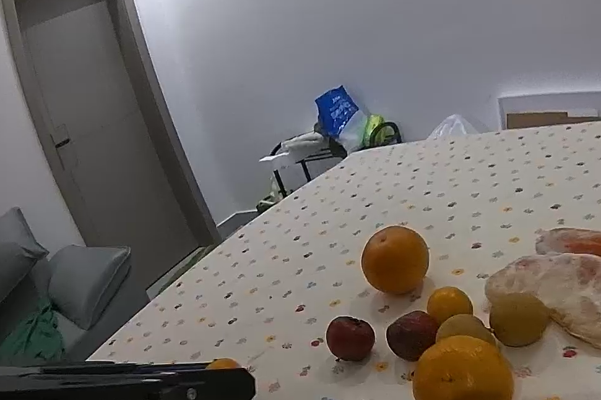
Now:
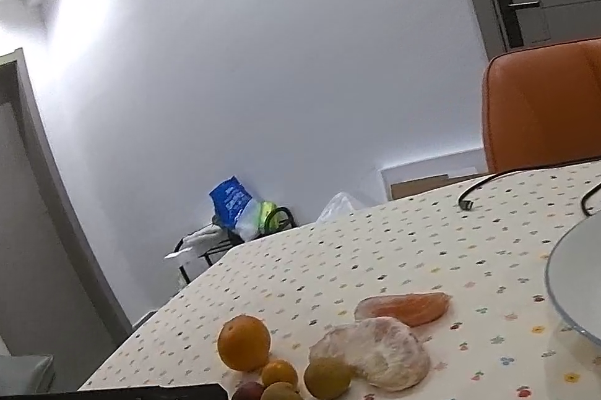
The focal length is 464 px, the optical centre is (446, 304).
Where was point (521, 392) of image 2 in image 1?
out of view
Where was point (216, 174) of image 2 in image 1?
[322, 83]
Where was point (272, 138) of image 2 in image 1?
[387, 51]
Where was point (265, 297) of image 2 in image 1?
[407, 208]
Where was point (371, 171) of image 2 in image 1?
[488, 98]
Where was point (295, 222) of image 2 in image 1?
[402, 138]
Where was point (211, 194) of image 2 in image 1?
[317, 101]
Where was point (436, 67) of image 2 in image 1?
[567, 1]
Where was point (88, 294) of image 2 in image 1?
[174, 191]
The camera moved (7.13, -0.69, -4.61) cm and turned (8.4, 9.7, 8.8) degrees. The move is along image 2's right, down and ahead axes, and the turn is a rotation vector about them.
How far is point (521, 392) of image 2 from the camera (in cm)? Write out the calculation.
In image 1: out of view, so can't triangulate
Estimated depth ≈ 22.9 cm
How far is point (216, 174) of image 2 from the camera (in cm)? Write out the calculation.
In image 1: (322, 83)
Lens distortion: too large to triangulate
Estimated depth ≈ 194.3 cm
